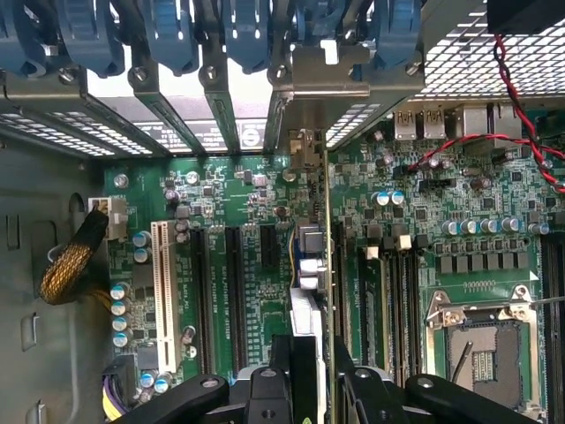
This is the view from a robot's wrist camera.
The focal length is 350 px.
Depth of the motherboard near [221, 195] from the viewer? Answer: About 210 mm.
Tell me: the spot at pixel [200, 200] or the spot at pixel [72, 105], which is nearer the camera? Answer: The spot at pixel [72, 105] is nearer the lens.
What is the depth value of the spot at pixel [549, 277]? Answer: 224 mm or so.
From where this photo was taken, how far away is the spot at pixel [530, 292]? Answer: It's roughly 226 mm from the lens.
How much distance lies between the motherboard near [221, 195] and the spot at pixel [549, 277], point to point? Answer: Roughly 218 mm.
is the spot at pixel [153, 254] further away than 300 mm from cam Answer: No.
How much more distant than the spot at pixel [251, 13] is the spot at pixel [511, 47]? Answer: 38 mm.
